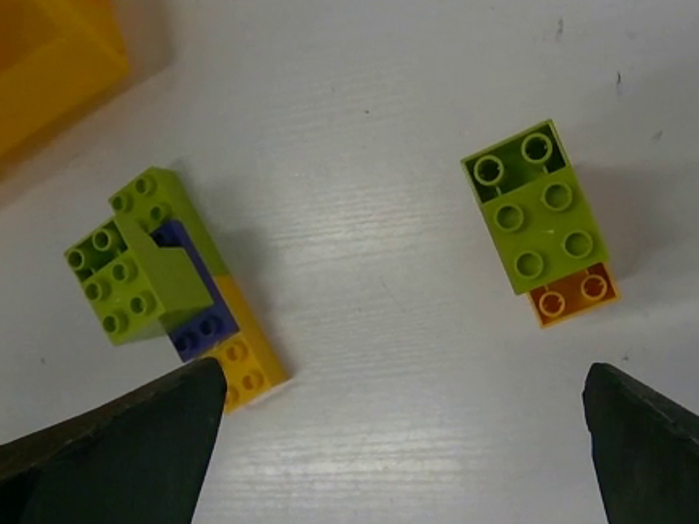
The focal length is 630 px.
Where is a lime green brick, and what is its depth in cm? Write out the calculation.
Pixel: (144, 289)
Edge pixels: (90, 301), (184, 251)
Span in pixels = sqrt((184 - 90)^2 + (301 - 251)^2) = 106 px
Physical span: about 4.5 cm
Distance from the camera = focal length * physical span / span in pixels = 630 * 4.5 / 106 = 26.7 cm
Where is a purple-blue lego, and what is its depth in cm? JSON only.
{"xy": [211, 326], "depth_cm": 30.4}
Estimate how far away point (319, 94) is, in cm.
30.9
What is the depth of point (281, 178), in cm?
31.7
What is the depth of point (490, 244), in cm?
29.5
